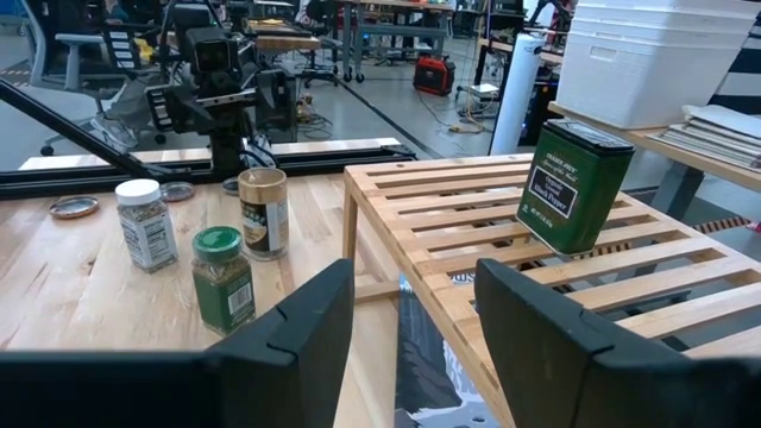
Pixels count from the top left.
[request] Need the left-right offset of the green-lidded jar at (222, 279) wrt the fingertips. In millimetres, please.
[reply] left by 157 mm
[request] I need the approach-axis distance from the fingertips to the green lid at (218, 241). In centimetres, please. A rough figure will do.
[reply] roughly 23 cm
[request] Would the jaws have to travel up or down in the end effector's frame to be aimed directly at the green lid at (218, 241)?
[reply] down
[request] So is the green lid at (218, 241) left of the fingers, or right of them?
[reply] left
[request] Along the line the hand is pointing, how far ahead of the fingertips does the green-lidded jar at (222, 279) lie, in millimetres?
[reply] roughly 222 mm
